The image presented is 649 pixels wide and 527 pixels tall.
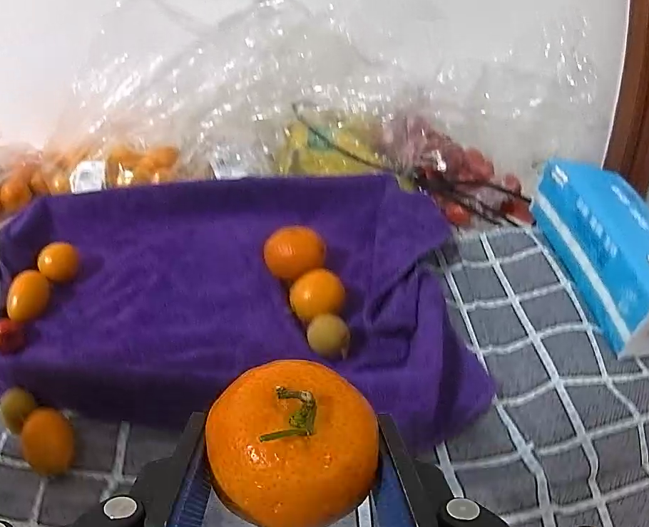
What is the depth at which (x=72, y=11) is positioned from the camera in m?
0.39

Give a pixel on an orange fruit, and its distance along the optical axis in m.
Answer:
(48,440), 0.177 m

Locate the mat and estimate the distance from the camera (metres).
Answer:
[605,471], 0.176 metres

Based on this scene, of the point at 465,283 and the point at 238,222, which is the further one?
the point at 238,222

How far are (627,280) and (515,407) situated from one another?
111mm

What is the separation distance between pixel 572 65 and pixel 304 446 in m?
0.44

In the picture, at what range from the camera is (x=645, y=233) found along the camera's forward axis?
0.25 m

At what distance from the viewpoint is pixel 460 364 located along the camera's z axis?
0.755ft

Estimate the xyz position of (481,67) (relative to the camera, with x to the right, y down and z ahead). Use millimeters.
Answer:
(183, -230, 451)

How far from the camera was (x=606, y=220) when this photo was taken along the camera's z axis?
10.18 inches

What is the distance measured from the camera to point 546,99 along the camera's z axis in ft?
1.26

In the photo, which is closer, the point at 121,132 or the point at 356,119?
the point at 356,119

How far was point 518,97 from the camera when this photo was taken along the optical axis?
1.284ft

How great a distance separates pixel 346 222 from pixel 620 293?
214 millimetres

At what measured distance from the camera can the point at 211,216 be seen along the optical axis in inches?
14.33

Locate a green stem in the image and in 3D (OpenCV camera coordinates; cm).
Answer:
(307,416), at (-0.3, 3.3, 9.0)

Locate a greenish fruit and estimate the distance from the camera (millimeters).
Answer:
[18, 403], 196 millimeters

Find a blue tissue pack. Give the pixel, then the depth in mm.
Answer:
[619,257], 239 mm

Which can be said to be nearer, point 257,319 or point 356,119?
point 257,319

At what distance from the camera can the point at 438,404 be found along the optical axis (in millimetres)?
199

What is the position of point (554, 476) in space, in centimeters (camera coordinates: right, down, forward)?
(11.5, 9.9, 17.5)

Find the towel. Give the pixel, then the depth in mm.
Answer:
(177, 293), 296 mm

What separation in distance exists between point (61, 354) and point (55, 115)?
14.45 inches
